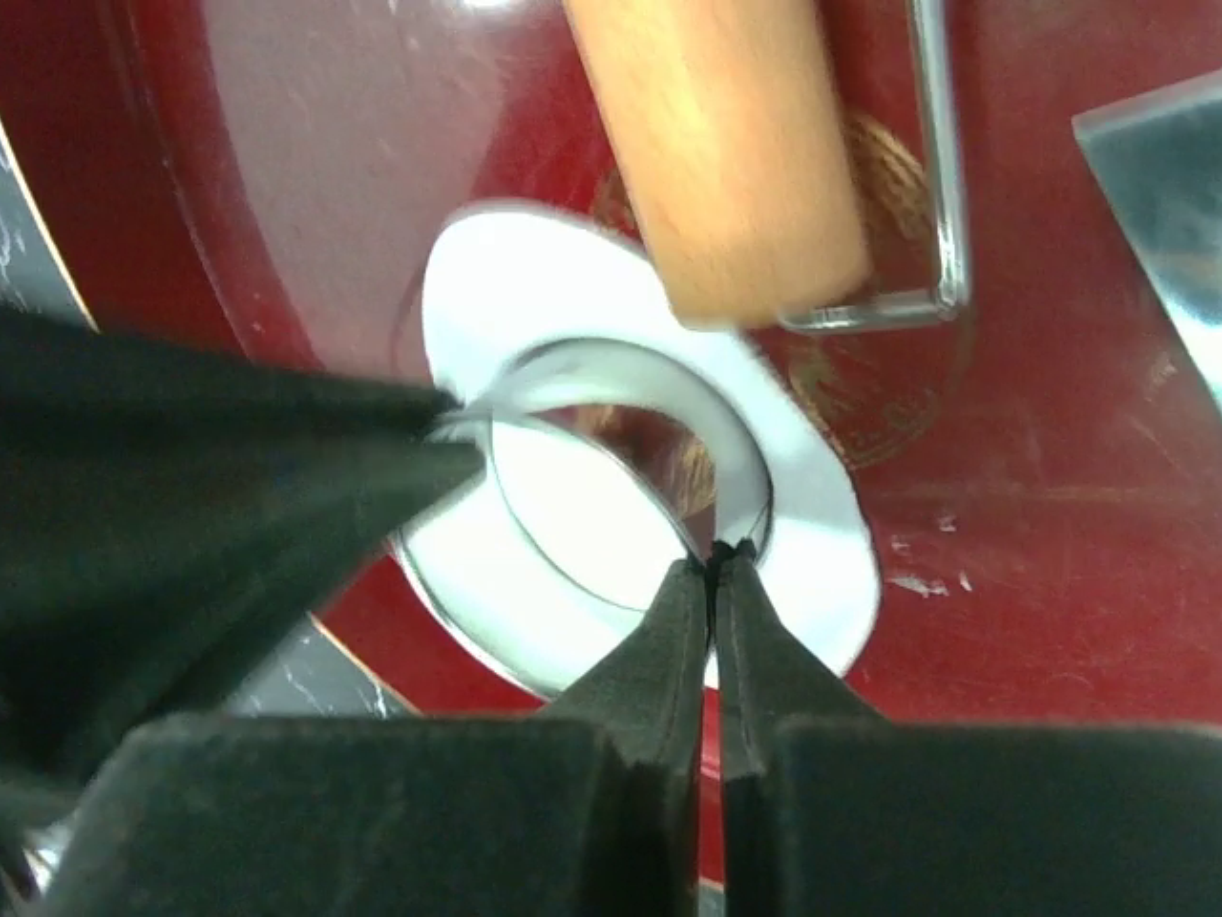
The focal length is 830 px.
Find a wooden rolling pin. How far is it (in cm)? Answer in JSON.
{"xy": [709, 67], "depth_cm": 9.6}
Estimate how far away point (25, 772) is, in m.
0.109
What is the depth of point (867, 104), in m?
0.118
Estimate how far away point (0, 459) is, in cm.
8.1
